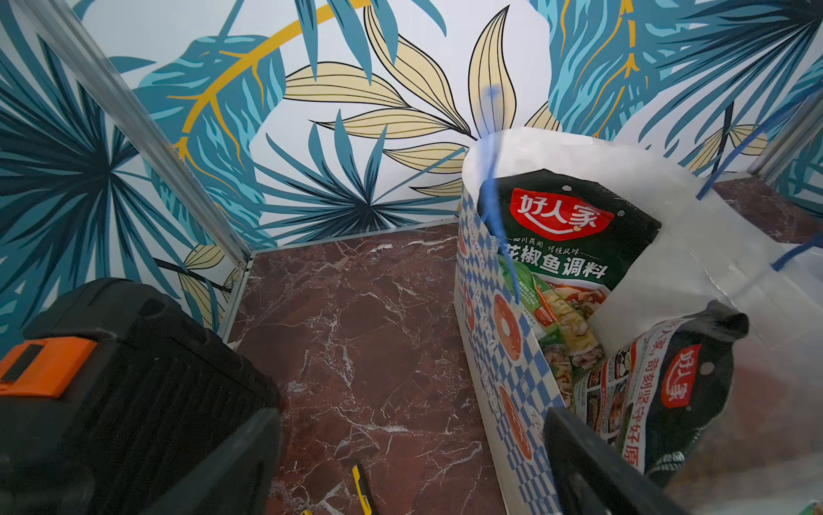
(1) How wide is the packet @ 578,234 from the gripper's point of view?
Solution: My estimate is 17.6 centimetres.
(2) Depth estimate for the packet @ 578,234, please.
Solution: 33.1 centimetres, roughly.
